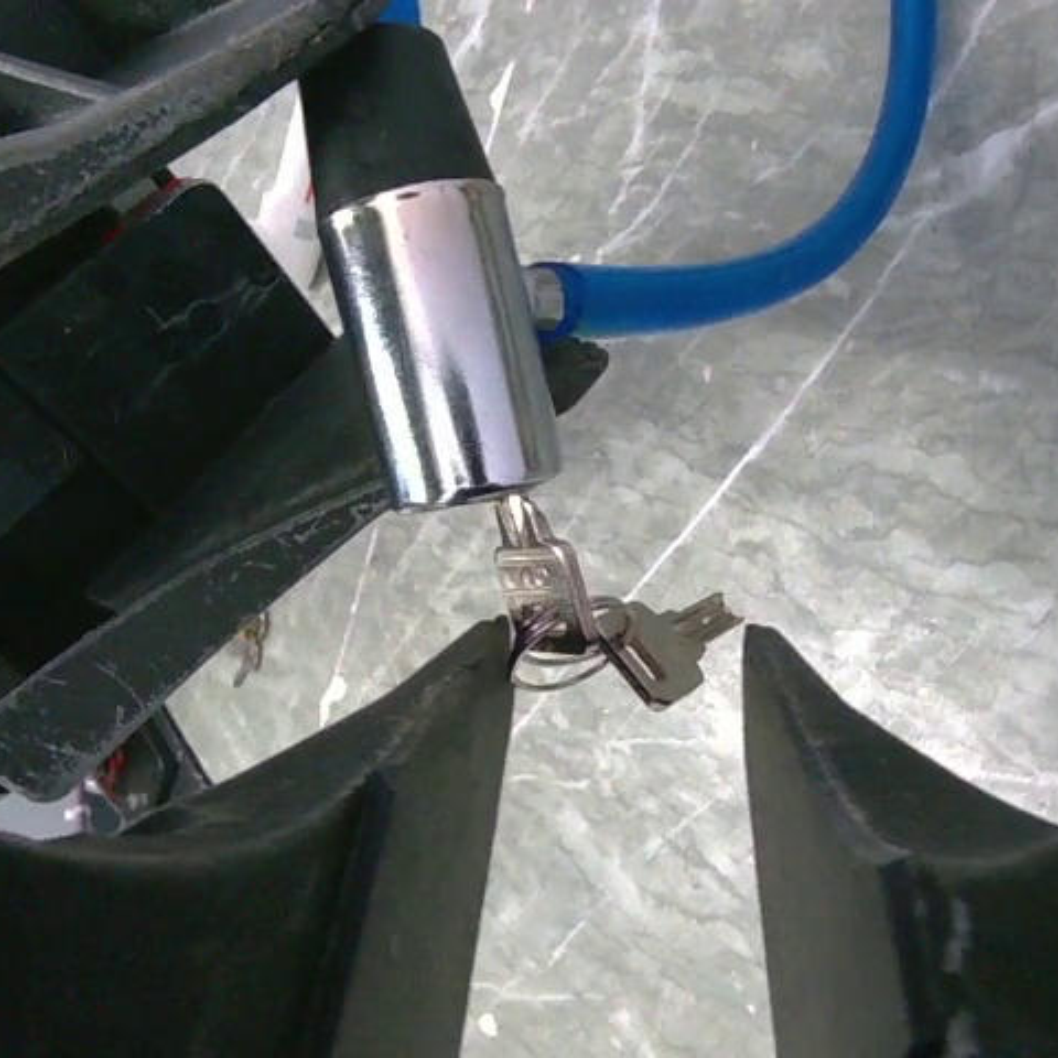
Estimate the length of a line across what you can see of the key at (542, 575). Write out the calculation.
Real size ≈ 1.1 cm
Endpoints: (502, 589), (578, 564)
Apparent size = √((578 - 502)² + (589 - 564)²) = 80 px
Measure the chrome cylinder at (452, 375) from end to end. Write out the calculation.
Real size ≈ 3.9 cm
Endpoints: (405, 189), (484, 498)
Apparent size = √((484 - 405)² + (498 - 189)²) = 319 px
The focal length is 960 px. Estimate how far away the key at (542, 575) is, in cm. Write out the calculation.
Depth = focal length × real size / apparent size = 960 × 1.1 / 80 = 13.2 cm
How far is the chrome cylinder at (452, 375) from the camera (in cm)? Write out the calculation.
Depth = focal length × real size / apparent size = 960 × 3.9 / 319 = 11.7 cm
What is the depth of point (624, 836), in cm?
33.9
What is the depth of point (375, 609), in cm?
45.7
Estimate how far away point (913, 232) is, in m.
0.273
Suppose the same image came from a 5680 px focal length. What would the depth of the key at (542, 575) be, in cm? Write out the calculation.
Depth = focal length × real size / apparent size = 5680 × 1.1 / 80 = 78.1 cm
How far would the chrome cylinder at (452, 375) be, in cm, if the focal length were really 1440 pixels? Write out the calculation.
Depth = focal length × real size / apparent size = 1440 × 3.9 / 319 = 17.6 cm
